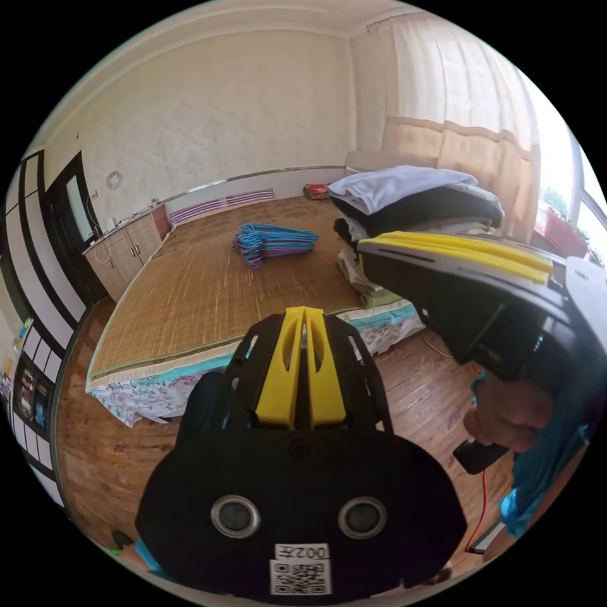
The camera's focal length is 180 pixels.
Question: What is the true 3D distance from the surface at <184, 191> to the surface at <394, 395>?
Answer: 9.8 ft

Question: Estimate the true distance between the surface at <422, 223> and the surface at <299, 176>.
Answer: 7.7 ft

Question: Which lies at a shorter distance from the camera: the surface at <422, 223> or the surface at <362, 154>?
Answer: the surface at <422, 223>

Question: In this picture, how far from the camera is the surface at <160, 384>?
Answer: 1.6 ft

